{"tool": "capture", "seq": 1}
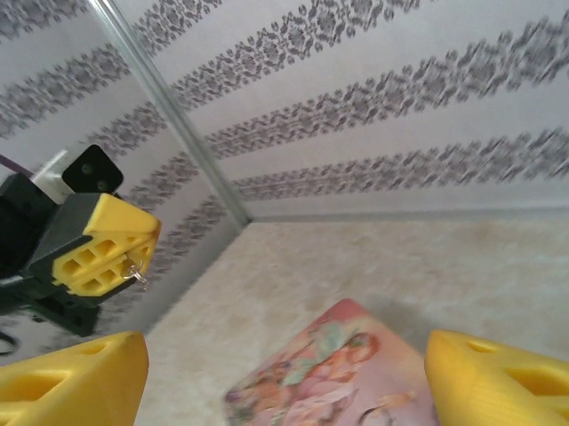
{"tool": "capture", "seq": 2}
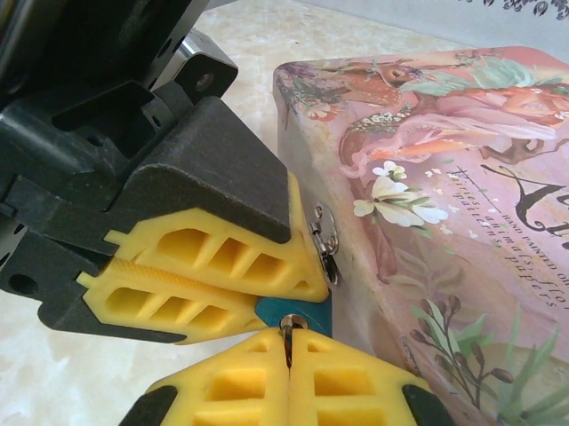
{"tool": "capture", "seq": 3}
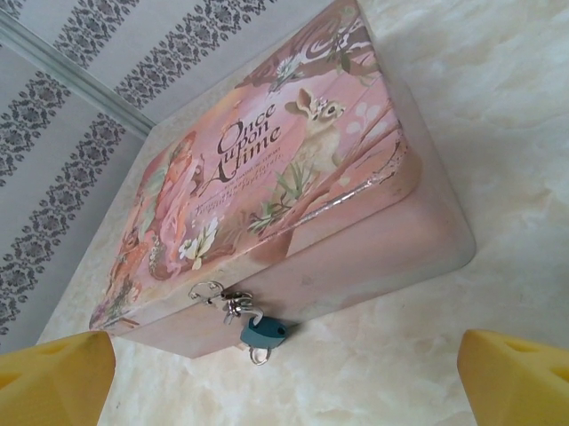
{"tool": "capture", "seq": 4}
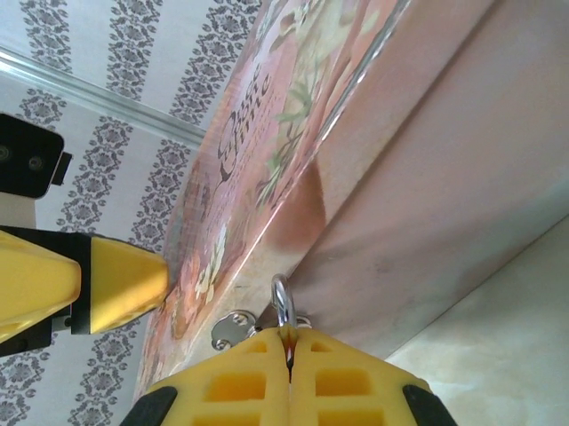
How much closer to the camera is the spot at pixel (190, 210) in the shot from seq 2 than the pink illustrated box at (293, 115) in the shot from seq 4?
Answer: 1.2 inches
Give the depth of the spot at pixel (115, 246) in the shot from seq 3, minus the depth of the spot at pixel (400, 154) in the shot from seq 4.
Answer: 19.1 inches
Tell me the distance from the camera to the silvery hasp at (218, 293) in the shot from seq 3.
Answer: 7.3 inches
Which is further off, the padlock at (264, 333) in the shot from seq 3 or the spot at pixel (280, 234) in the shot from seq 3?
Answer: The padlock at (264, 333) in the shot from seq 3
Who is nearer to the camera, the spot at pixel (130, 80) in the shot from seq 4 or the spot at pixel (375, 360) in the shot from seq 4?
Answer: The spot at pixel (375, 360) in the shot from seq 4
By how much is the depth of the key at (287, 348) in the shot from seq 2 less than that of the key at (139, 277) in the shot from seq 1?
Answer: 5.6 inches
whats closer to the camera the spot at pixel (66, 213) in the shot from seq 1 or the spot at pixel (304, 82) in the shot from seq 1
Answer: The spot at pixel (66, 213) in the shot from seq 1
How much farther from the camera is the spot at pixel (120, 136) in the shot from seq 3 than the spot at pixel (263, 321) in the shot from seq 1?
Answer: 10.1 inches
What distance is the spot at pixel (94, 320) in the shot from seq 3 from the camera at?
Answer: 9.6 inches
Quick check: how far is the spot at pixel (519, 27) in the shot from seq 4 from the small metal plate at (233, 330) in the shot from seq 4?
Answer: 4.2 inches
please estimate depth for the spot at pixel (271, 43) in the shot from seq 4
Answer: 6.0 inches
